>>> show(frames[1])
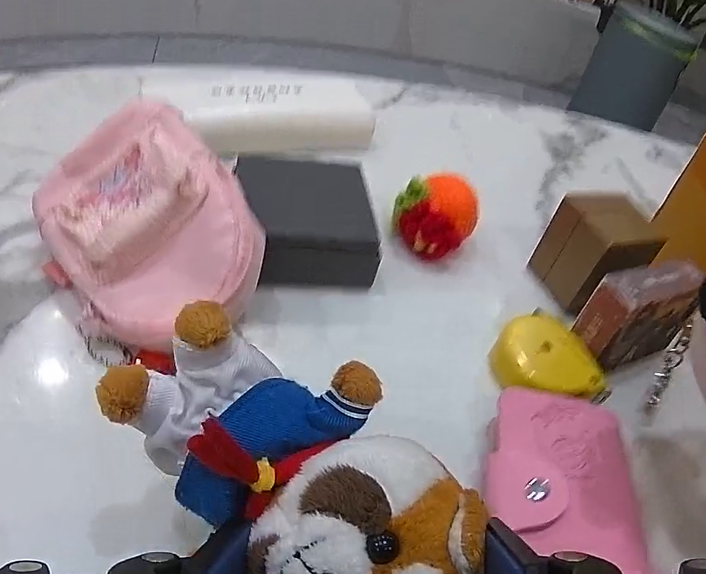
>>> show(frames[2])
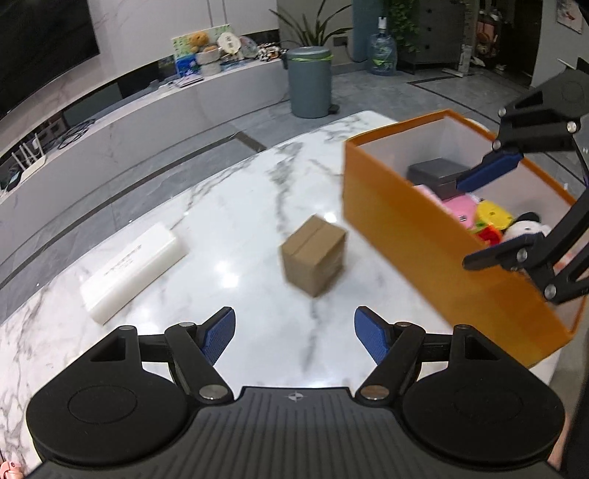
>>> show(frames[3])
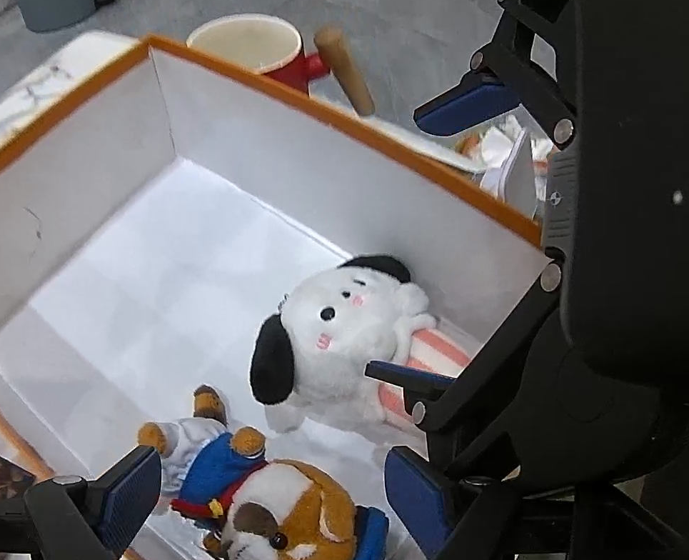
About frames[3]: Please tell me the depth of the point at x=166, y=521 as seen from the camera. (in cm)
25.7
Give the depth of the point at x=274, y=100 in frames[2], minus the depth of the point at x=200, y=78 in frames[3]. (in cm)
129.7
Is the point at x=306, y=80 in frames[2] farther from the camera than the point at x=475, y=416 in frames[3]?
yes
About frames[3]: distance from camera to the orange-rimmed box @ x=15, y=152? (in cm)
25.3
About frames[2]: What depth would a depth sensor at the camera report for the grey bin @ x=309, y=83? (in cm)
128.5
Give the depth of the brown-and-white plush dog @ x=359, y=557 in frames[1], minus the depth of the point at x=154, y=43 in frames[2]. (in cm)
-98.5
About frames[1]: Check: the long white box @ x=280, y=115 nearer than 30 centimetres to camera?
no
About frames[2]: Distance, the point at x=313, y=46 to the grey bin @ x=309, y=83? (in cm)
23.4
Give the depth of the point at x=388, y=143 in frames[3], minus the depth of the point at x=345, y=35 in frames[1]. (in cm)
-133.0
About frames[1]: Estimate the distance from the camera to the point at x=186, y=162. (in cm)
25.0
